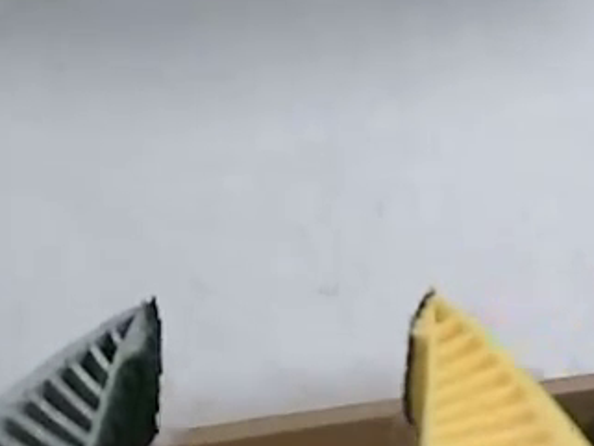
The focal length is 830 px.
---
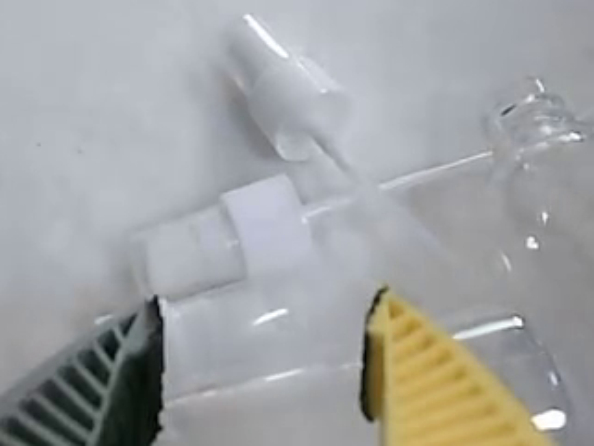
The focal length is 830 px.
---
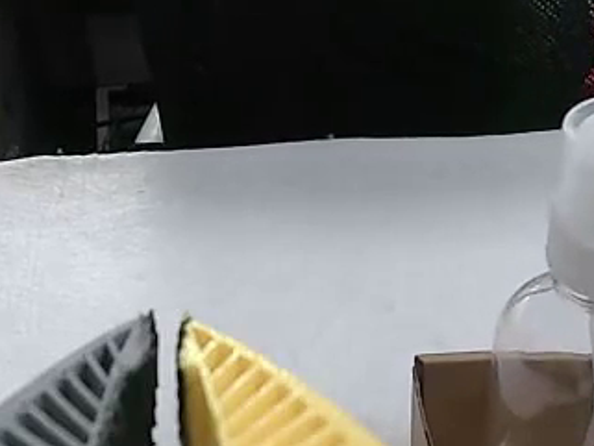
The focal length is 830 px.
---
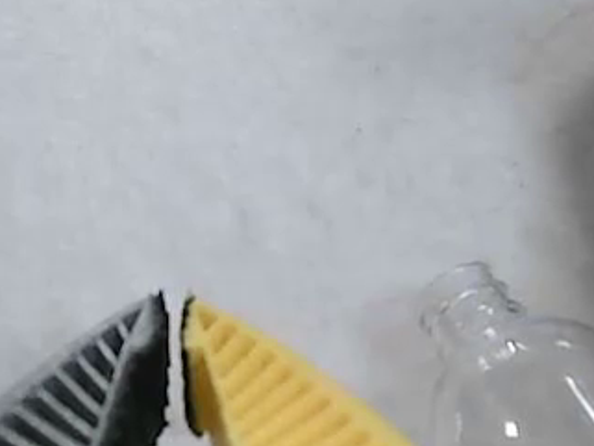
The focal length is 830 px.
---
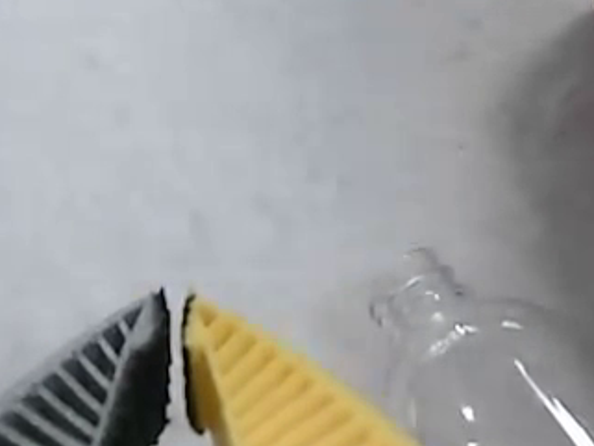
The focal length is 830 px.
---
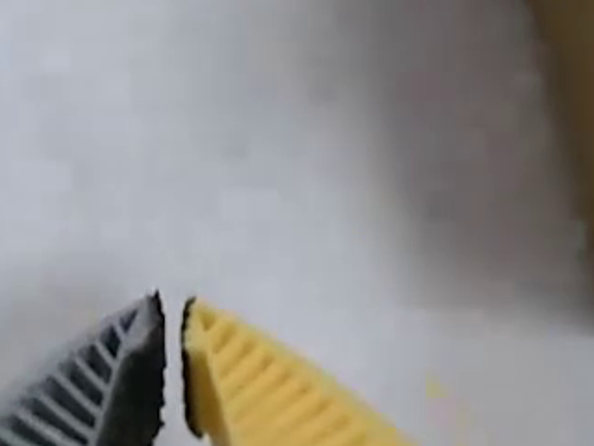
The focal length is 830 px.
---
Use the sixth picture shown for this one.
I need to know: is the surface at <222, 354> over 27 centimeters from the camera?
No.
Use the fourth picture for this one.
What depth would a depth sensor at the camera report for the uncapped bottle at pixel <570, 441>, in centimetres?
18.1
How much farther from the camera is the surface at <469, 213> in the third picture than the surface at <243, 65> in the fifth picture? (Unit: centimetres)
19.7
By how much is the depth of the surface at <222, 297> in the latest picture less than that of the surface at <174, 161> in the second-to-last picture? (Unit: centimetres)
6.4
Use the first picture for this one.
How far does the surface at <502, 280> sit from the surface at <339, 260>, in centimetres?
5.8
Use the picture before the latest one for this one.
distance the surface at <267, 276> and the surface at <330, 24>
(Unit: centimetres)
8.5
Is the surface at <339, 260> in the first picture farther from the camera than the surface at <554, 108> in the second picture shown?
Yes.
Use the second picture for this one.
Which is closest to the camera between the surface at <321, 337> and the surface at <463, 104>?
surface at <321, 337>
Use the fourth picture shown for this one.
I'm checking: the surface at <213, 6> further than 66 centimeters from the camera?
No.
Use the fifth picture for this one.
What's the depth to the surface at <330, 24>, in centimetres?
25.4
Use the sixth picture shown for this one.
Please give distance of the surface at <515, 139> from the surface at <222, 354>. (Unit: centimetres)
9.8
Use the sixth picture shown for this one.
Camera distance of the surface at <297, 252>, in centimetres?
18.3
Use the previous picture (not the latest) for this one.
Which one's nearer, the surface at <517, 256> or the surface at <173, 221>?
surface at <517, 256>
